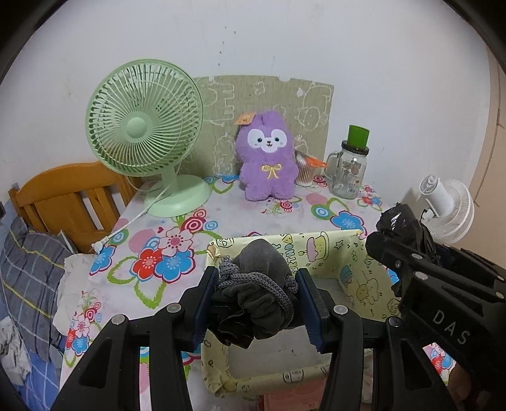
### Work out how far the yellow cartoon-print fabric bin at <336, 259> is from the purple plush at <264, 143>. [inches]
about 11.5 in

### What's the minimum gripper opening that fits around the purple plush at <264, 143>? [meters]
about 0.123 m

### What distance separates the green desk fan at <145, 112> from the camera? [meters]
about 0.226 m

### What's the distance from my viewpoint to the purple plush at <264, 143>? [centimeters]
about 41.1 cm

